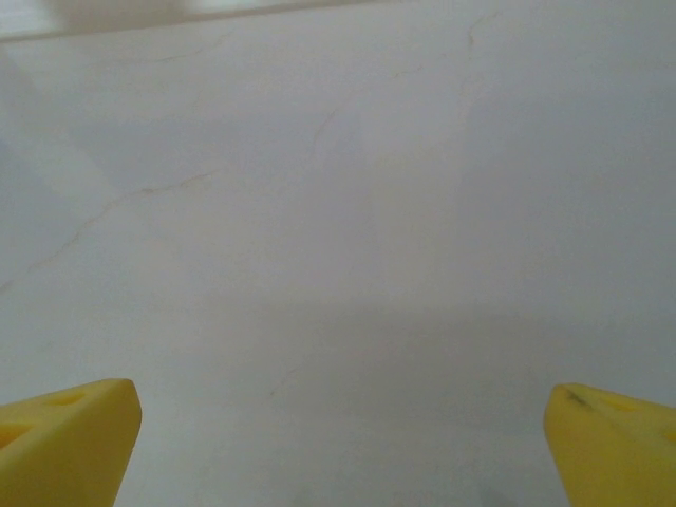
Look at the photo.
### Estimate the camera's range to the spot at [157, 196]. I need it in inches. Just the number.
10.3

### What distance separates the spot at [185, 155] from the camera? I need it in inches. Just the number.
11.1

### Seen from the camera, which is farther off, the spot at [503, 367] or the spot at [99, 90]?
spot at [99, 90]

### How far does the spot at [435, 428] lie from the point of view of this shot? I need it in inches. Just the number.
6.2

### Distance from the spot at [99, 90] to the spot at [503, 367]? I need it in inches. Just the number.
15.0

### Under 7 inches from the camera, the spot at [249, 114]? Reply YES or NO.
NO

